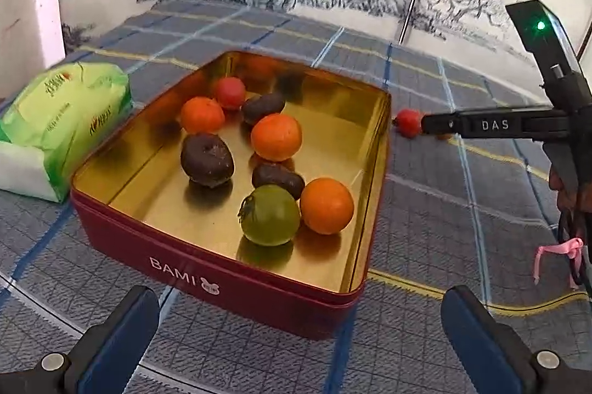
(1) Name the side of the green fruit at (x=270, y=212) where the green packet at (x=33, y=151) isn't, left or right.
Solution: right
(2) For a viewer looking at a mirror reflection of this photo, which item sits on the left-hand side, the red fruit at (x=227, y=89) or the green packet at (x=33, y=151)?
Solution: the red fruit
